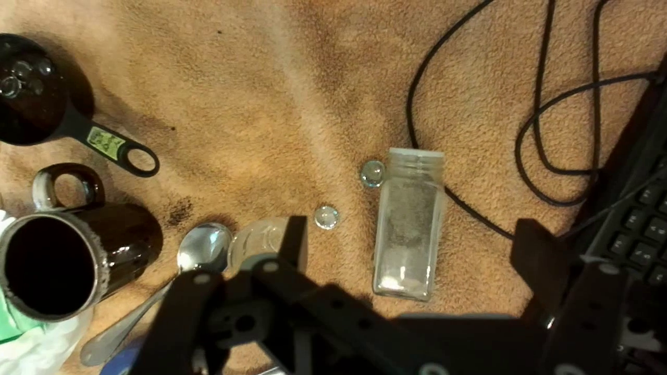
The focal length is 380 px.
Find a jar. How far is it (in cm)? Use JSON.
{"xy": [410, 212], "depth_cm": 26.5}
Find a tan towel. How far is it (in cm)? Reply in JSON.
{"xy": [256, 86], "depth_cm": 30.5}
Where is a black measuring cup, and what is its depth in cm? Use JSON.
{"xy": [40, 116], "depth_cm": 32.3}
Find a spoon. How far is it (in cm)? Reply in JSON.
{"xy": [205, 244], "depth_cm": 30.9}
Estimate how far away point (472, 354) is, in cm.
8.4
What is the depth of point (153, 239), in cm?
31.8
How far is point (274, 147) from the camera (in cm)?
30.9
